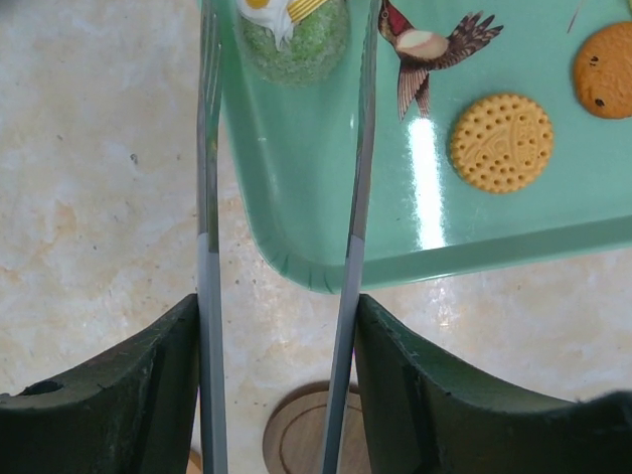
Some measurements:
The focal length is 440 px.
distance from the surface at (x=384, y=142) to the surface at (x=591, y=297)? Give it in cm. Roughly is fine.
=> 15 cm
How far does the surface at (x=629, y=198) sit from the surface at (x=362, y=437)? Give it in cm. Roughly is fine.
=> 20 cm
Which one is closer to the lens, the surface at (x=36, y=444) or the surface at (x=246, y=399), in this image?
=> The surface at (x=36, y=444)
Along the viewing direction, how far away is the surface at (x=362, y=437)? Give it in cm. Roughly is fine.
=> 27 cm
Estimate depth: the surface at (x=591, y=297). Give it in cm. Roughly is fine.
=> 25 cm
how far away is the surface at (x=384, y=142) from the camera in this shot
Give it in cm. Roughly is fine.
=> 23 cm
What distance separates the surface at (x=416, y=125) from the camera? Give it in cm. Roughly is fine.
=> 23 cm
